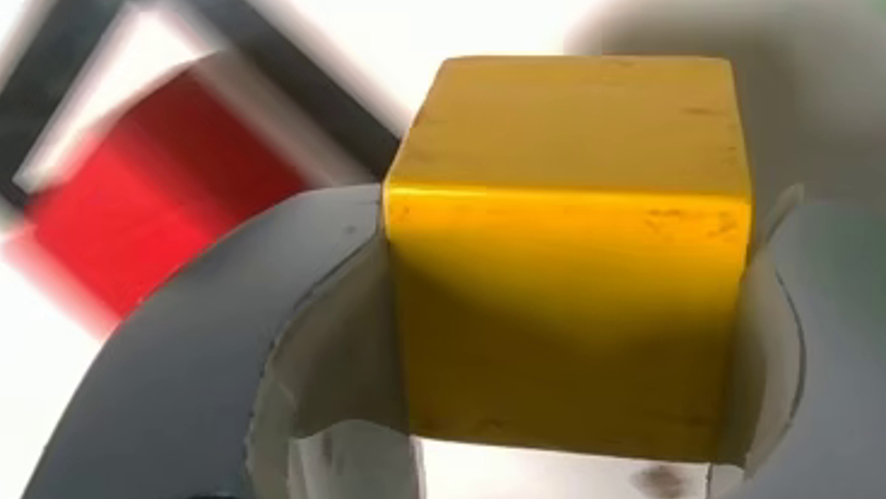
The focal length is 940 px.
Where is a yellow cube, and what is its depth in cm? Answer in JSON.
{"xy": [571, 249], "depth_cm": 10.1}
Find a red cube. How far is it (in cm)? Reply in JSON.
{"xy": [150, 182], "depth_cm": 17.7}
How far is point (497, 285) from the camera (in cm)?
10.6
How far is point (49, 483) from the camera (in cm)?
7.8
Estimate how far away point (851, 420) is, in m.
0.070
